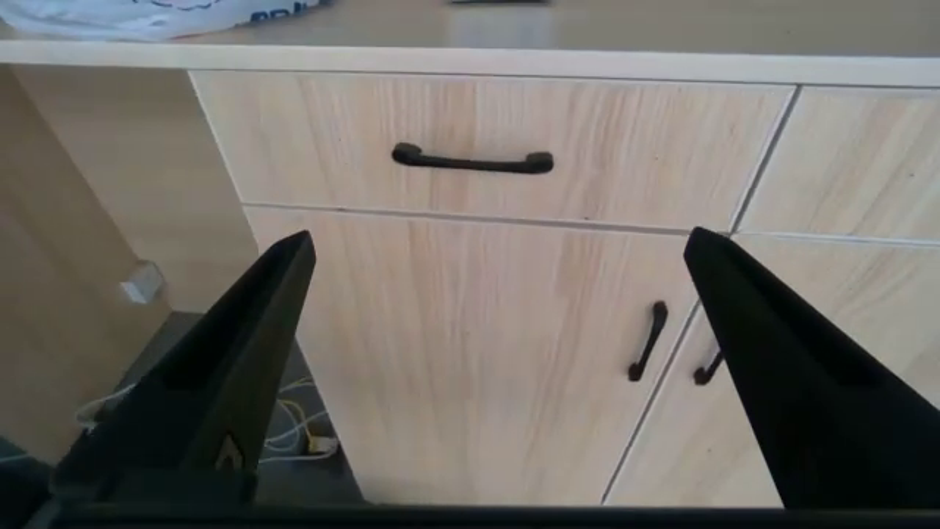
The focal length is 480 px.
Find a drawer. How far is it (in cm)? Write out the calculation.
Location: (654, 146)
Endpoints: (217, 140), (760, 158)
Span in the image = sqrt((760 - 217)^2 + (158 - 140)^2) = 543 px
Real span: about 44.7 cm
Depth = focal length * real span / span in the image = 480 * 44.7 / 543 = 39.5 cm
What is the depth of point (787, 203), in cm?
40.8
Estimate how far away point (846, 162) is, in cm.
37.6
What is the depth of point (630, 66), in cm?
33.1
